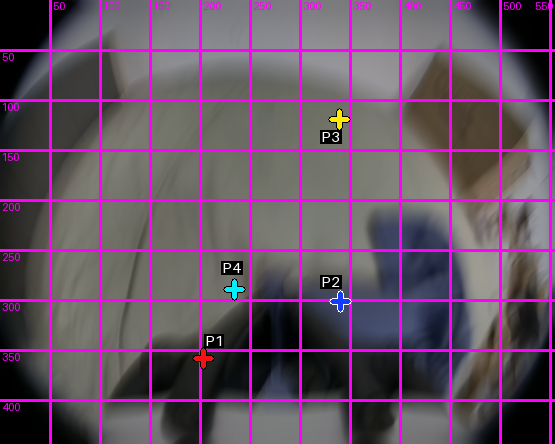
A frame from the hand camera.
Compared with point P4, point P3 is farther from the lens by 183 millimeters.
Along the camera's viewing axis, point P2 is 152 millimeters out.
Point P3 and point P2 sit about 401 millimeters from each other.
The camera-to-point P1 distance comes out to 43 millimeters.
